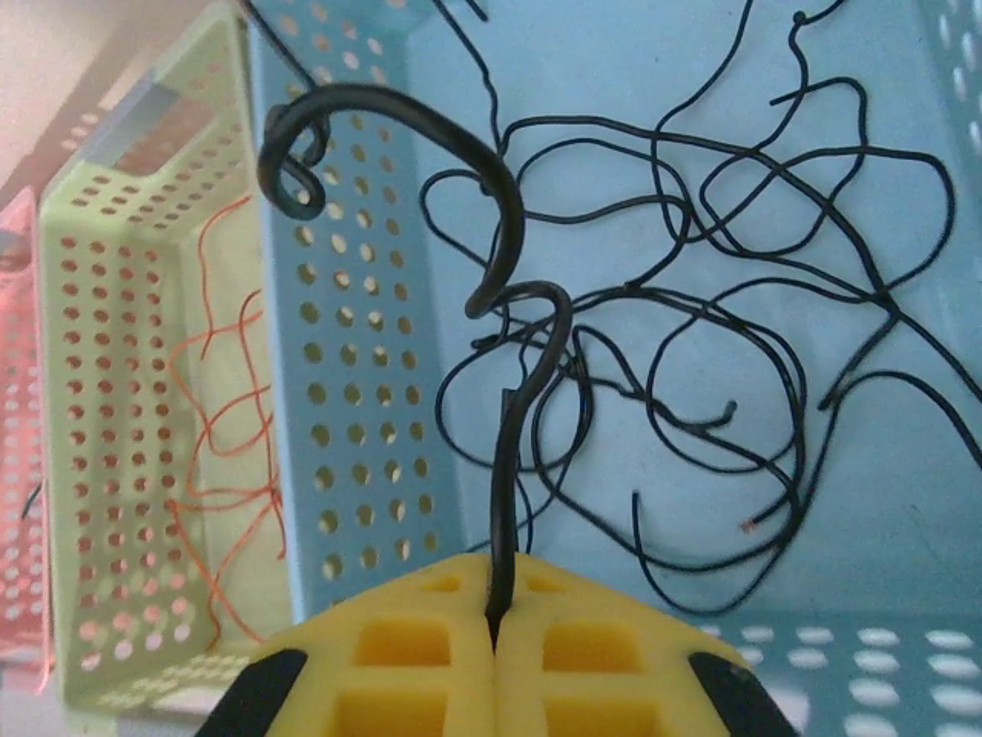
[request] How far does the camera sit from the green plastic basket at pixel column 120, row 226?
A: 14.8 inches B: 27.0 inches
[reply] A
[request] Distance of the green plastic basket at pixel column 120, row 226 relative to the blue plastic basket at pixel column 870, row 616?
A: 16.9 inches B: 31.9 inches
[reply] A
